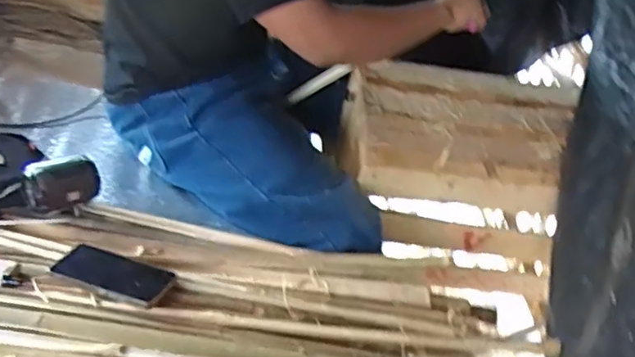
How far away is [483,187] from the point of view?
107.1 cm

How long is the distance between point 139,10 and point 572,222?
2.527ft

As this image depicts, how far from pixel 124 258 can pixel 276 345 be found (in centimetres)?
25.6

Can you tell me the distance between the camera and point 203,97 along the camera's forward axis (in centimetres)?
106.2

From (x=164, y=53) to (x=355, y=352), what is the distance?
0.581 m

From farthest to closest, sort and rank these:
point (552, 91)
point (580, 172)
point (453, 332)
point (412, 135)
point (552, 91), point (412, 135), point (580, 172), point (453, 332)

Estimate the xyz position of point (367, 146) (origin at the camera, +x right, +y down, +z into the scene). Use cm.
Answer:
(8.3, -5.2, 100.5)

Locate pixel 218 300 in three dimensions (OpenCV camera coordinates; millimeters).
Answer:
(-136, 167, 839)

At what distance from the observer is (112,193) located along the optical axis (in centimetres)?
104.8

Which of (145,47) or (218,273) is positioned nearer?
(218,273)

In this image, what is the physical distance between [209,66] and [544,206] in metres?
0.641

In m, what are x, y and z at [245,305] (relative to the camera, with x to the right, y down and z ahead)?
(-0.098, 0.174, 0.837)

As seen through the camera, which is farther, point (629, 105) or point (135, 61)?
point (135, 61)

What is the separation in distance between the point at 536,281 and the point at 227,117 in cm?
68.7

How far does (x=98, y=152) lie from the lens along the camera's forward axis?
1122 mm

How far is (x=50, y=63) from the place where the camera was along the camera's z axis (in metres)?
1.419

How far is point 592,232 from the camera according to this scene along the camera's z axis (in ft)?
2.894

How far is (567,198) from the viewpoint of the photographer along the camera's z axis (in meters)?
0.983

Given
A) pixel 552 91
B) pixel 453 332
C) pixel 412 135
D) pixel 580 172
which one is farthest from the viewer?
pixel 552 91

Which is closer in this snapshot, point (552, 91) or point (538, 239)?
point (538, 239)

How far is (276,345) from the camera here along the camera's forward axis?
0.787 metres

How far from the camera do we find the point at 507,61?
1.762 metres

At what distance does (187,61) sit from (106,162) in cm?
24.9
